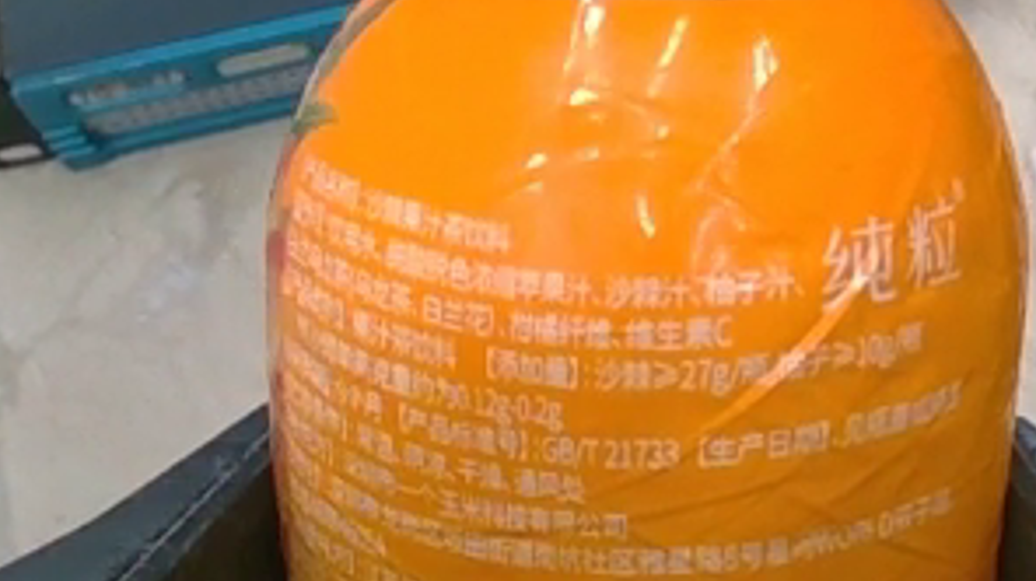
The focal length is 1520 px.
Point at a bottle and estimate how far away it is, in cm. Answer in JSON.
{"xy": [652, 260], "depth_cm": 9.8}
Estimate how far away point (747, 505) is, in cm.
10.2
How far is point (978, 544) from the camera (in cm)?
11.6
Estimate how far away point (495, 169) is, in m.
0.10
